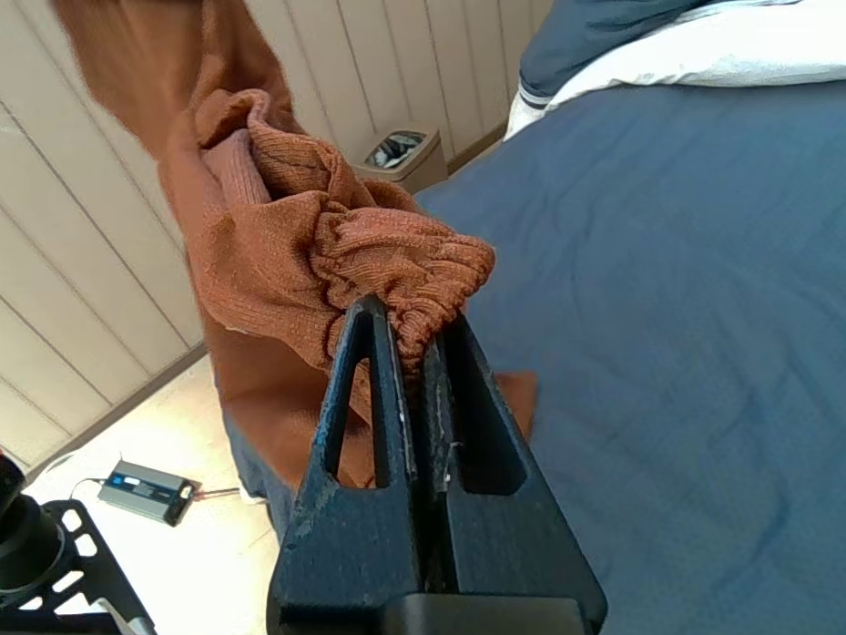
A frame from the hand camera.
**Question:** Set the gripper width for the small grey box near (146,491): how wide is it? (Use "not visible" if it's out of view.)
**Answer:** Best guess: 0.4 feet.

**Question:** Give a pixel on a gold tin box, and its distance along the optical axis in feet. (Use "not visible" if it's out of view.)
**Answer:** not visible

